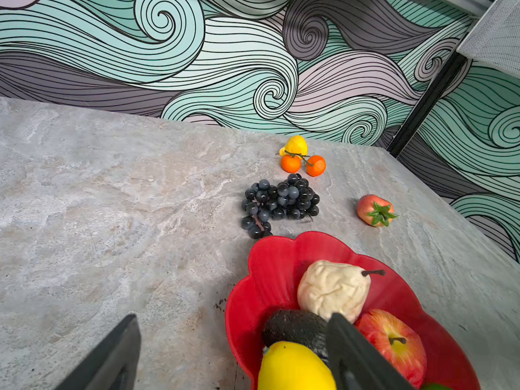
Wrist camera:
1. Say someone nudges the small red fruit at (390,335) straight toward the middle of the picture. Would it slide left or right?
left
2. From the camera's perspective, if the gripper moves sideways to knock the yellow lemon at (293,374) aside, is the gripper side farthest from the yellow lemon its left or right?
left
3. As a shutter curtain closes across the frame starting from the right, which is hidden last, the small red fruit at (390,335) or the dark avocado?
the dark avocado
